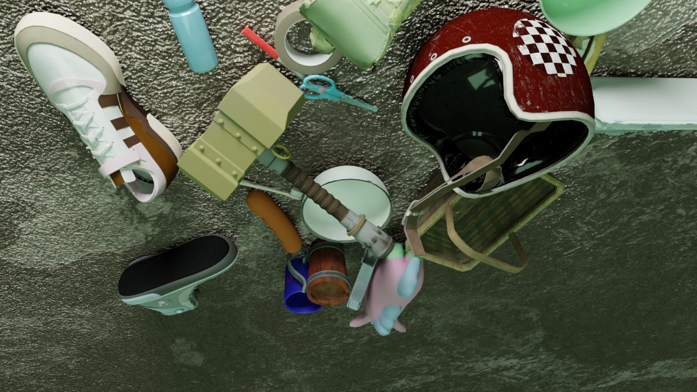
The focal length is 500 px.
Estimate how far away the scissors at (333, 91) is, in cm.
73.5
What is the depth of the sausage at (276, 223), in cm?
90.7
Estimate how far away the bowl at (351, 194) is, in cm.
85.3
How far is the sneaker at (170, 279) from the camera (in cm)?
98.8
